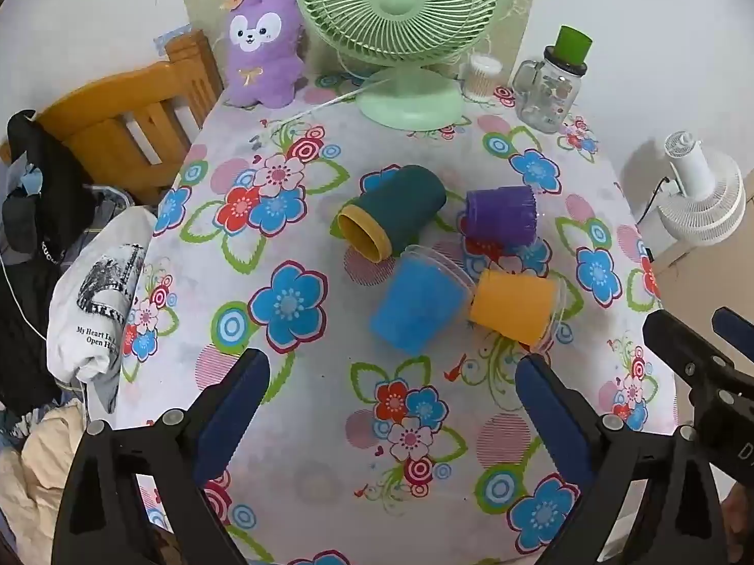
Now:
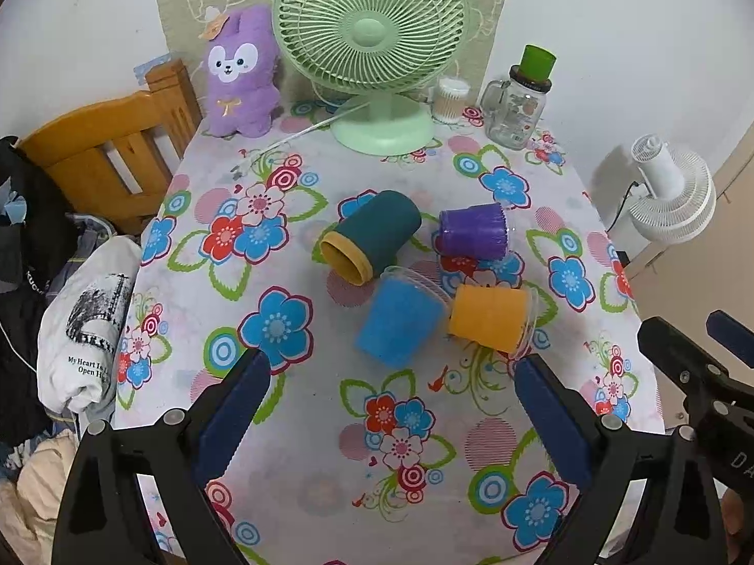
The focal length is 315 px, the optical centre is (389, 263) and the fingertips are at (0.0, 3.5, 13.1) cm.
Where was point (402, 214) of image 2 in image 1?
[427, 191]
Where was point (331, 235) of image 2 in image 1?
[350, 208]
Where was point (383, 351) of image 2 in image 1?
[398, 335]
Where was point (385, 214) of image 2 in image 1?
[409, 189]
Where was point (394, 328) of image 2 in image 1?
[411, 311]
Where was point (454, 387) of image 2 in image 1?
[471, 377]
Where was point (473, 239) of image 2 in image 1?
[500, 222]
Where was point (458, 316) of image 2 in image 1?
[480, 302]
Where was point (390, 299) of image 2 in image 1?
[409, 280]
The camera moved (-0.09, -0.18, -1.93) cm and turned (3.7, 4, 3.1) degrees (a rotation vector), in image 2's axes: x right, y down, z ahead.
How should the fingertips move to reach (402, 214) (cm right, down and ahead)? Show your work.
In image 1: (427, 191)
Lens distortion: small
Corrected for the turn = (427, 191) rotated by (-3.7, -4, -3.1) degrees = (401, 211)
Disparity in y = 211 - 214 = -3 px, too small to triangulate
Depth by eye ≈ 34.7 cm
Right of the camera = (x - centre x) * depth / focal length = (402 - 389) * 34.7 / 315 = 1.4 cm
Down from the camera = (y - centre y) * depth / focal length = (214 - 263) * 34.7 / 315 = -5.4 cm
From the fingertips = (right, down, depth) - fingertips = (1.4, -5.4, 34.7) - (0.0, 3.5, 13.1) = (1.4, -8.9, 21.6) cm
If I closed now, would that point be between the fingertips? no
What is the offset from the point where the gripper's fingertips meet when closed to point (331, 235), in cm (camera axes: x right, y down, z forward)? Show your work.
In image 1: (350, 208)
Lens distortion: small
Corrected for the turn = (350, 208) rotated by (-3.7, -4, -3.1) degrees = (326, 231)
Disparity in x = 326 - 331 = -5 px, too small to triangulate
Depth by eye ≈ 32.0 cm
Right of the camera = (x - centre x) * depth / focal length = (331 - 389) * 32.0 / 315 = -5.9 cm
Down from the camera = (y - centre y) * depth / focal length = (235 - 263) * 32.0 / 315 = -2.8 cm
From the fingertips = (right, down, depth) - fingertips = (-5.9, -2.8, 32.0) - (0.0, 3.5, 13.1) = (-5.9, -6.3, 18.9) cm
If I closed now, would that point be between the fingertips? no
